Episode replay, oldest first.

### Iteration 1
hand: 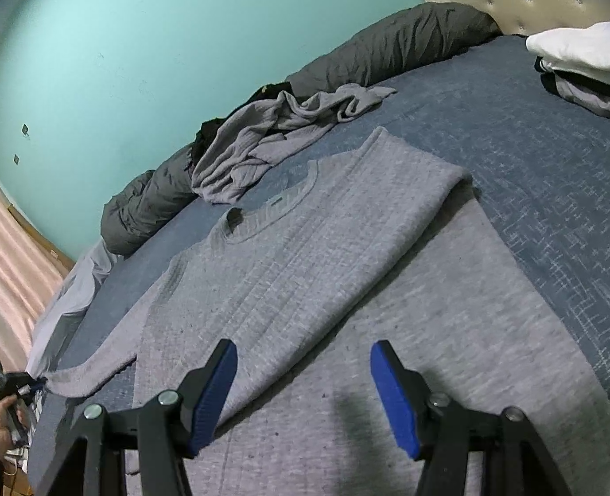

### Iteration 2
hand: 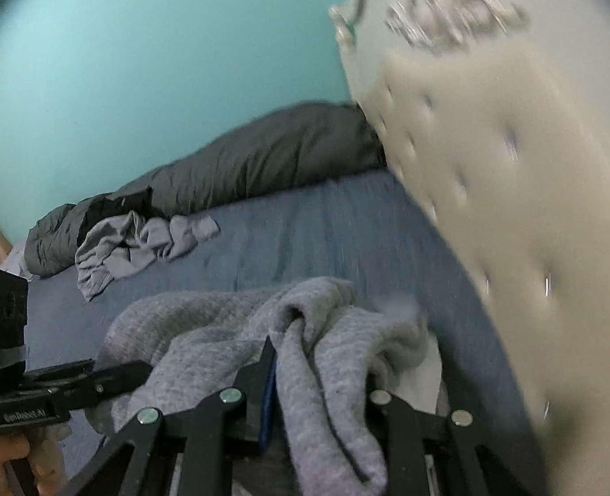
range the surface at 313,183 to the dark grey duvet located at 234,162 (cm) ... 25.4
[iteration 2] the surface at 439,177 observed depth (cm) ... 42.1
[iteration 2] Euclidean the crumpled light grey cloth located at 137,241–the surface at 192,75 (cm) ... 73.2
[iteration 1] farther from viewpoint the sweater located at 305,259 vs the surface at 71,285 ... surface at 71,285
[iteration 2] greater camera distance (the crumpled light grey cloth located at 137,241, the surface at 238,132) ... surface at 238,132
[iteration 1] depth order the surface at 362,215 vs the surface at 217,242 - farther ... surface at 217,242
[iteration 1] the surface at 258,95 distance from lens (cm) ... 69.9
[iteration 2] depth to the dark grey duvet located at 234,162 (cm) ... 78.9
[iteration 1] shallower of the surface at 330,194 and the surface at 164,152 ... surface at 330,194
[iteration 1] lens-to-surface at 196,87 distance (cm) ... 102.6
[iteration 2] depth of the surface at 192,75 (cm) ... 91.0
